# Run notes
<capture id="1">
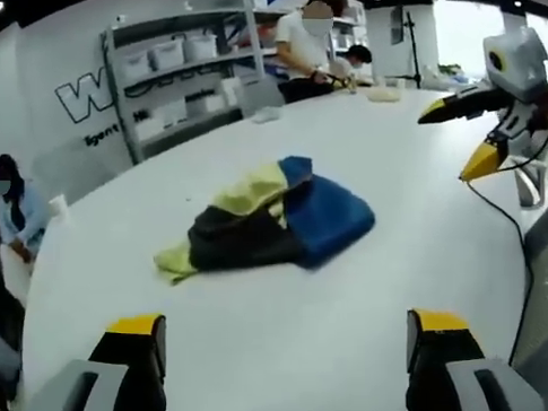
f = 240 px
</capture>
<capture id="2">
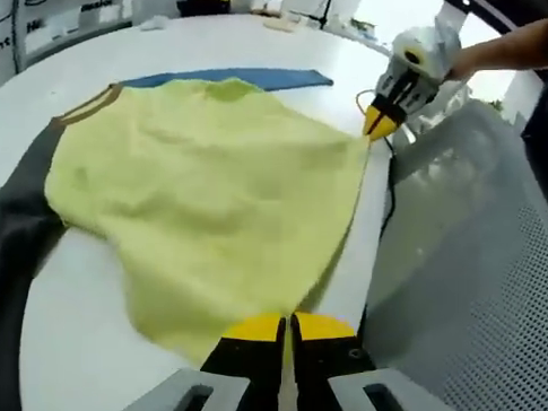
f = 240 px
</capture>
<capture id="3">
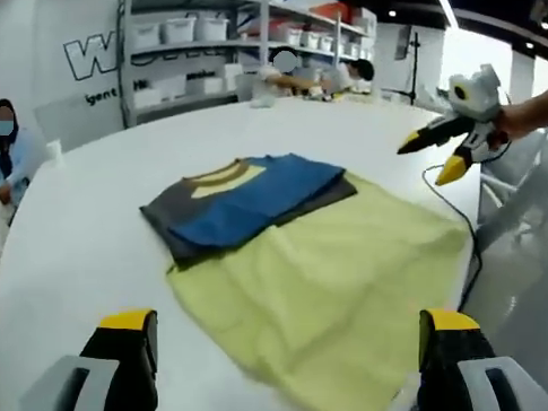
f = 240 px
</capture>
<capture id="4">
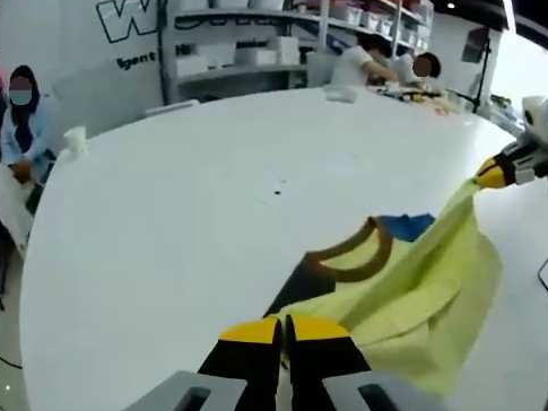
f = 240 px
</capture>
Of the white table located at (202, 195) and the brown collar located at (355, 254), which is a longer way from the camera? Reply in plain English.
It would be the white table.
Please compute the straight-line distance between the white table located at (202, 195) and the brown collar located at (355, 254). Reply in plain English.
About 250 mm.
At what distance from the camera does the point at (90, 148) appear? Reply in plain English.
It's roughly 551 mm from the lens.
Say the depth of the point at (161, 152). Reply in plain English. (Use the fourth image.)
Looks like 499 mm.
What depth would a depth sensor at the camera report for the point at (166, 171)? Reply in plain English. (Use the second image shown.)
Roughly 199 mm.
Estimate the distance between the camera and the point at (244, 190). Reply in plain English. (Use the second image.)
That's 207 mm.
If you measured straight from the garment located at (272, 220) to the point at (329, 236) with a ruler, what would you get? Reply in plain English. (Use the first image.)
roughly 77 mm
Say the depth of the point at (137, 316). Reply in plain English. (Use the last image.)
About 215 mm.
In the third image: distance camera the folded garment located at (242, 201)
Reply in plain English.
350 mm or so.
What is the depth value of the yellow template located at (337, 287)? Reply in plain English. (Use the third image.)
Depth: 220 mm.
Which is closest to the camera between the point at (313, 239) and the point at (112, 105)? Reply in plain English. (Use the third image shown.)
The point at (313, 239) sits closer.
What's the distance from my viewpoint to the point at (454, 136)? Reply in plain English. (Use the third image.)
Estimated at 282 mm.
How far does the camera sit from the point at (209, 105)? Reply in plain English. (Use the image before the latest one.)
The camera is 2663 mm from the point at (209, 105).
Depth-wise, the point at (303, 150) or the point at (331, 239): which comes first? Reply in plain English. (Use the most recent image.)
That's the point at (331, 239).
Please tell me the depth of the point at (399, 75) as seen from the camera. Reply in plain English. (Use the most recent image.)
1632 mm.
